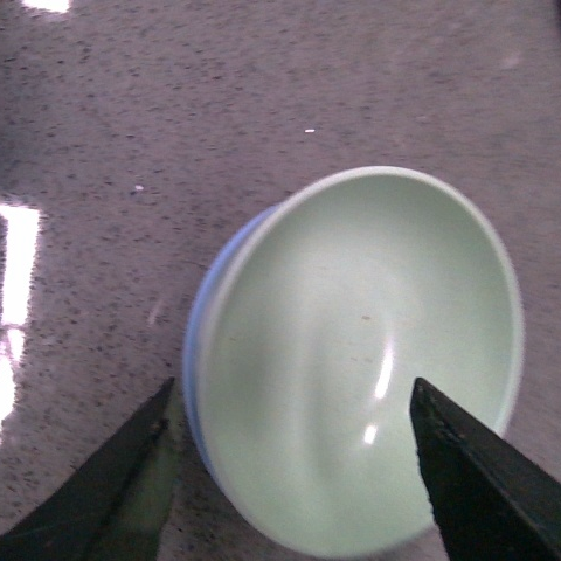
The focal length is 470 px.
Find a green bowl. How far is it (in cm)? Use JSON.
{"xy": [373, 283], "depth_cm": 22.3}
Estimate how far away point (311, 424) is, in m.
0.211
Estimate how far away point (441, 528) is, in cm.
8.7
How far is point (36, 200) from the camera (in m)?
0.192
